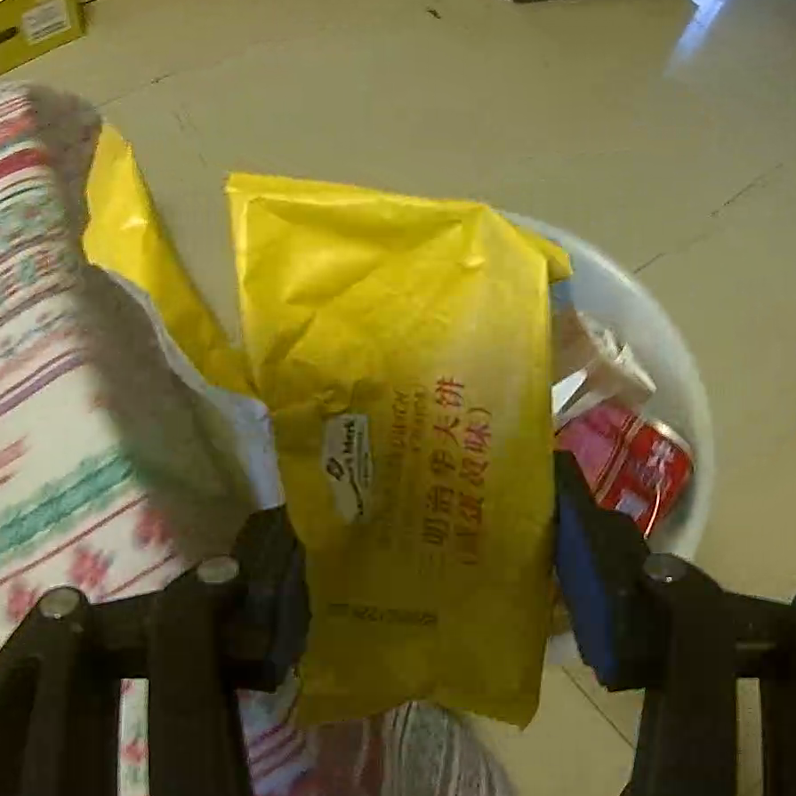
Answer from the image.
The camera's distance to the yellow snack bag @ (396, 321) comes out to 10 cm.
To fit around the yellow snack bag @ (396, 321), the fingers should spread 5 cm.
